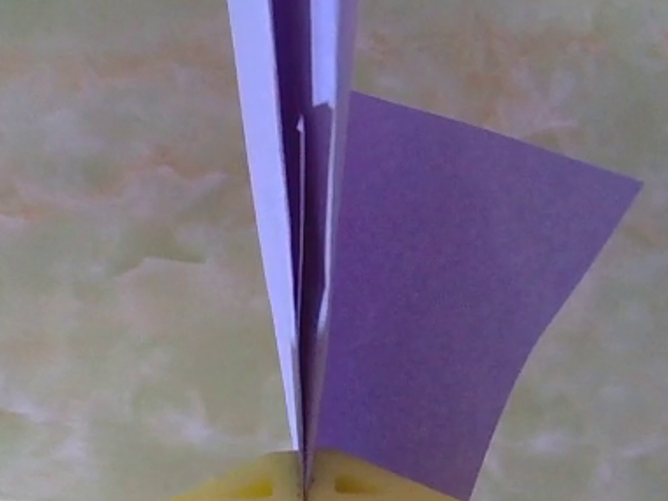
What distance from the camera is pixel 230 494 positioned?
0.079 metres

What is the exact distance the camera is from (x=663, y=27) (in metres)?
0.306

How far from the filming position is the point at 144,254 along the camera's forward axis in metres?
0.207

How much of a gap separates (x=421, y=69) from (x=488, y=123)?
0.115ft

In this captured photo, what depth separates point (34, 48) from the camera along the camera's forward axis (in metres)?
0.190

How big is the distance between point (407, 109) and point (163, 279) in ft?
0.347

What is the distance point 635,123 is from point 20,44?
24.6cm

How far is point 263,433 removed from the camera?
22.7 centimetres

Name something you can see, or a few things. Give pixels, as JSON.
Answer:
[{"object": "paper plane", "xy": [426, 303]}]

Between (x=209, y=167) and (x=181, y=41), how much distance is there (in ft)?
0.133

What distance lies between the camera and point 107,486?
0.672ft

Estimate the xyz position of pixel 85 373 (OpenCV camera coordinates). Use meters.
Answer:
(-0.074, 0.037, 0.200)

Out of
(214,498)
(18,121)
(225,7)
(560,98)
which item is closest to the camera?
(214,498)

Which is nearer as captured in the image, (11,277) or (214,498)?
(214,498)

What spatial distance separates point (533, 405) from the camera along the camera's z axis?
0.279 m

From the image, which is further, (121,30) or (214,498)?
(121,30)

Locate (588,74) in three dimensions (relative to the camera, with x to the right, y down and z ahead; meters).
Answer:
(0.105, -0.073, 0.286)

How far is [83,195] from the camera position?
198 mm
